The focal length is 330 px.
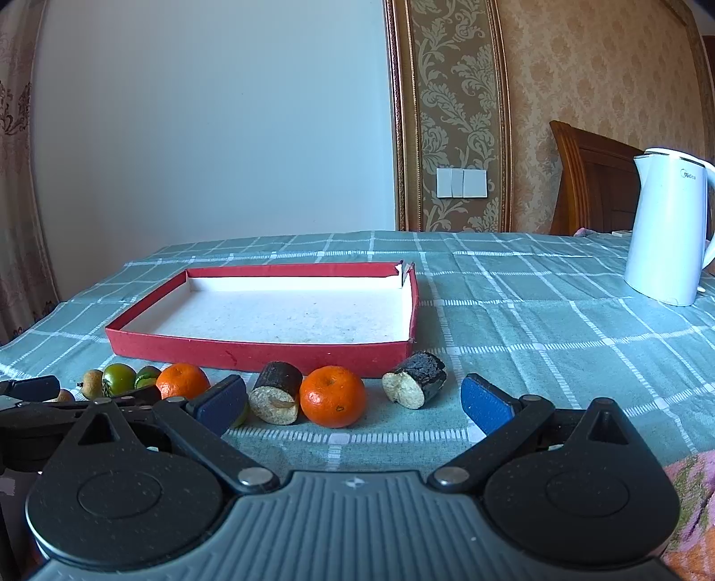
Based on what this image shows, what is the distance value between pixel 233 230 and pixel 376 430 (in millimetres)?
881

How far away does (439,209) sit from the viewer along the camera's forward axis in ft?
3.163

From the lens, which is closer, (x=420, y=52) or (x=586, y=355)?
(x=586, y=355)

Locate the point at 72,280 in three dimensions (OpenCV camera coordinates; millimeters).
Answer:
(-1012, -64, 883)

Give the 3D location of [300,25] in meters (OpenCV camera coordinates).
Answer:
(-0.160, -0.817, 0.743)

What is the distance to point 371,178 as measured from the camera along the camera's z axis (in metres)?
0.957

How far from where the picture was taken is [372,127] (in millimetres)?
898

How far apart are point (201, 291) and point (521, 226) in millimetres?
1078

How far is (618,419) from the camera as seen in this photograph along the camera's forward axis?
0.064 m

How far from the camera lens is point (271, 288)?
1.453 feet

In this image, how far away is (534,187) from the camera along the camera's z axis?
3.449 feet

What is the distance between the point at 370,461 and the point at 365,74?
0.993 metres

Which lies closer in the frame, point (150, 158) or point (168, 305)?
point (168, 305)

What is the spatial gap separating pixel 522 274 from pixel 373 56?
0.785 m

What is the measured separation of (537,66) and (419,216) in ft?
2.596

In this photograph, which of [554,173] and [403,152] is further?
[554,173]

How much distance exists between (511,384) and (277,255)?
48.6 centimetres

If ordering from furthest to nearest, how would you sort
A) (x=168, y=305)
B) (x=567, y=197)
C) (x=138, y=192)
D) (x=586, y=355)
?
(x=567, y=197) > (x=138, y=192) > (x=168, y=305) > (x=586, y=355)

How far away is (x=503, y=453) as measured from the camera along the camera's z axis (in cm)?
6.2

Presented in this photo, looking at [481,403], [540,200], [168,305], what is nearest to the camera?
[481,403]

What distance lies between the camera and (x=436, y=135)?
0.880 metres

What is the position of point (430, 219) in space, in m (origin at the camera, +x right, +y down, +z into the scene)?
(0.230, -0.239, 0.971)

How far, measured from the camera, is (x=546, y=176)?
104.5 cm
